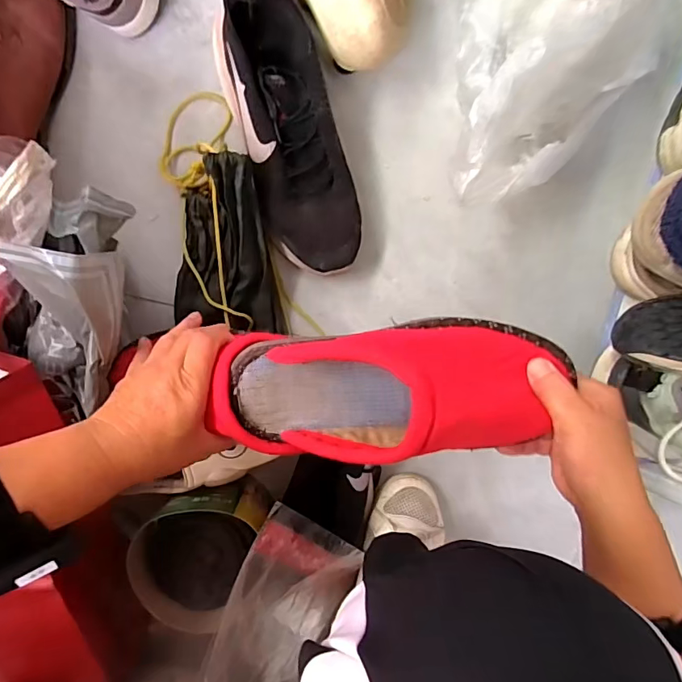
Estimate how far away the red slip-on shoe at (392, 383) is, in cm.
32.7
